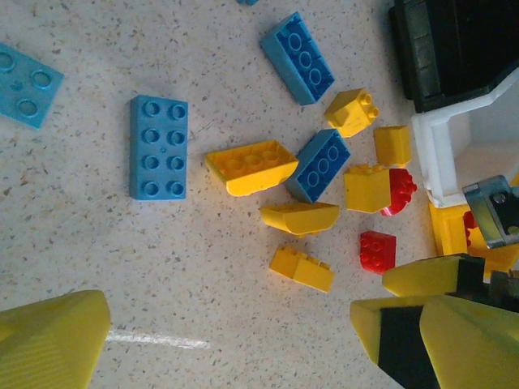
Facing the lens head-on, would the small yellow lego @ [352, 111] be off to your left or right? Left
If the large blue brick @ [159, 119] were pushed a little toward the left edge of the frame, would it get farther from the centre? Yes
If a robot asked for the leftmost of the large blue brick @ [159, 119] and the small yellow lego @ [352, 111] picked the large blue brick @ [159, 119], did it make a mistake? No
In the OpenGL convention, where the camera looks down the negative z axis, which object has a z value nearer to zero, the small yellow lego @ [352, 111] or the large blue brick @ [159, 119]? The large blue brick
